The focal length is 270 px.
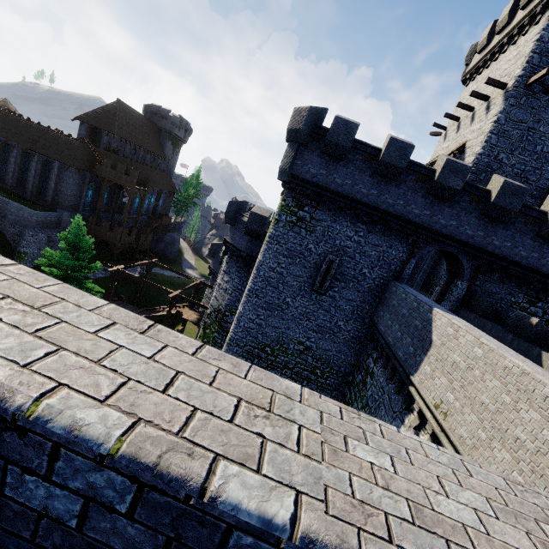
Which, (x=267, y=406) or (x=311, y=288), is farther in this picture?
(x=311, y=288)

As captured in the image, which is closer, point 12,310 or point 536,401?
point 12,310

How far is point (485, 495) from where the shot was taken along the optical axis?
5.25 ft

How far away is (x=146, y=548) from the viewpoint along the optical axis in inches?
44.4

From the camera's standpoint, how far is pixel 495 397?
6.36m

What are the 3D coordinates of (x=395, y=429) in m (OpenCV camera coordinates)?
(0.83, 1.06, 1.88)

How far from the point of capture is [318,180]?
15.2m

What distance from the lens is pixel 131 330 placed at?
70.9 inches

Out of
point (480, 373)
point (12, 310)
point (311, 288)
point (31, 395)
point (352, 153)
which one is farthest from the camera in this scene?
point (311, 288)

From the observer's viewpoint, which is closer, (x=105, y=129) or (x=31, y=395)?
(x=31, y=395)

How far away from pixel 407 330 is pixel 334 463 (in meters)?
11.5

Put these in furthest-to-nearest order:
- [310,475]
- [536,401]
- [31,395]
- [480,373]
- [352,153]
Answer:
1. [352,153]
2. [480,373]
3. [536,401]
4. [310,475]
5. [31,395]

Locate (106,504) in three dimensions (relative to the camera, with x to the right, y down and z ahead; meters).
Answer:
(-0.68, 0.93, 1.11)

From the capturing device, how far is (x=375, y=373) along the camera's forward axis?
1406 cm

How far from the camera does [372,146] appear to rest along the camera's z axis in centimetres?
1459

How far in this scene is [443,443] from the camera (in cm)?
737

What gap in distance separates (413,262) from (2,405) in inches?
676

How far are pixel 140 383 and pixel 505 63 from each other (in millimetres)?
29651

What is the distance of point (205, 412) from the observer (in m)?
1.39

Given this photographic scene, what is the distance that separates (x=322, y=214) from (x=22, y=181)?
42.3 metres

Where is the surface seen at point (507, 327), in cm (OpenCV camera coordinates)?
(1029, 233, 1213)

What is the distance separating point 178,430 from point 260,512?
0.47 m

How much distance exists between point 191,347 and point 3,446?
37.4 inches
